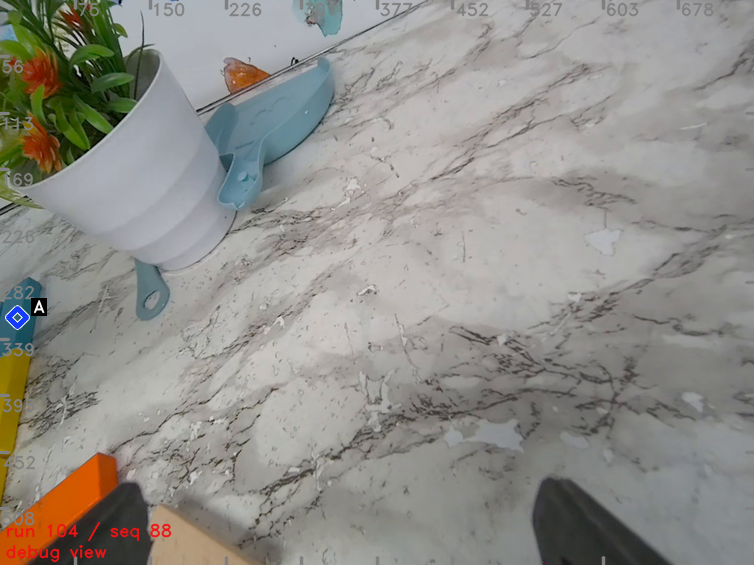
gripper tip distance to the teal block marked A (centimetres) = 41.0
